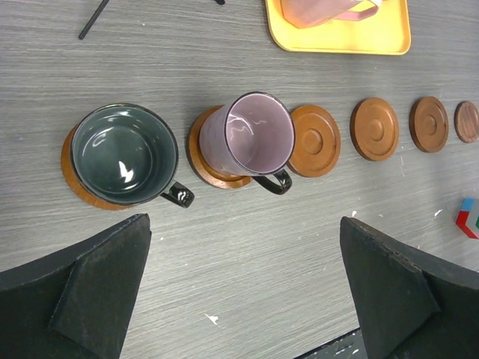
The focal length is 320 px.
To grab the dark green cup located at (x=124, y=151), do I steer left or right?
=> left
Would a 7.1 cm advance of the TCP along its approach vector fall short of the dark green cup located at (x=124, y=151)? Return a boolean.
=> true
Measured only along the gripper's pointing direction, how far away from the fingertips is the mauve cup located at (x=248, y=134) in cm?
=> 24.1 cm
